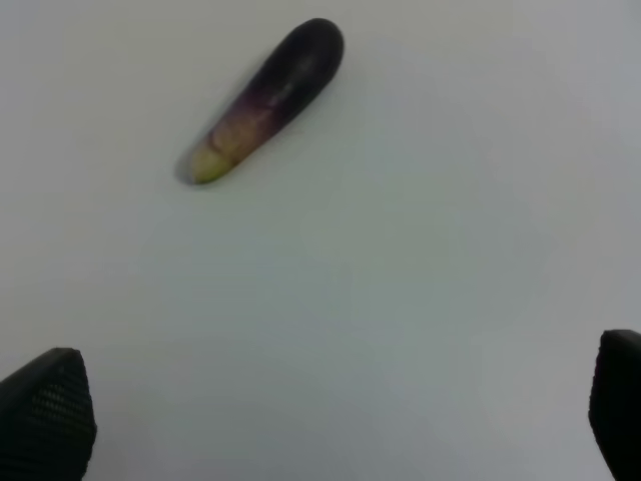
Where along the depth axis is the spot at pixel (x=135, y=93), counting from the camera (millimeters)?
Around 443 mm.

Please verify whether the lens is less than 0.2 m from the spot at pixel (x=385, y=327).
Nope.

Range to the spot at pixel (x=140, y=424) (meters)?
Maybe 0.340 m.

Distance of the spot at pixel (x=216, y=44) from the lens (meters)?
About 0.465 m from the camera.

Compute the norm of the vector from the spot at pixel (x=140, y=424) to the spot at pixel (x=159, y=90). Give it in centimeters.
Roughly 23.6 cm in a straight line.

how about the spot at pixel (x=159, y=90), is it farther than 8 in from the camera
Yep.

